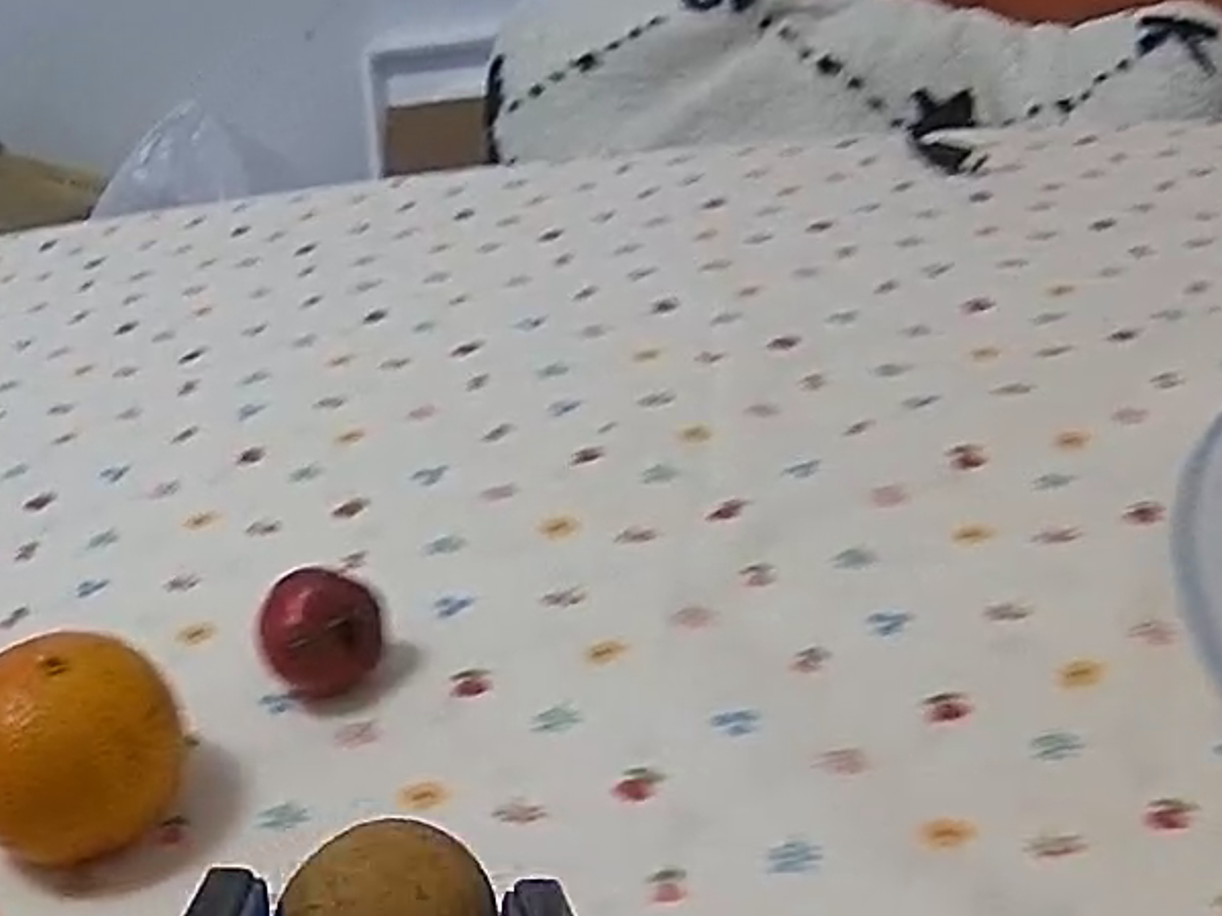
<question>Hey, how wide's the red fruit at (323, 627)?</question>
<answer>~2.4 cm</answer>
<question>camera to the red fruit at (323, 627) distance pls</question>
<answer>~28.2 cm</answer>
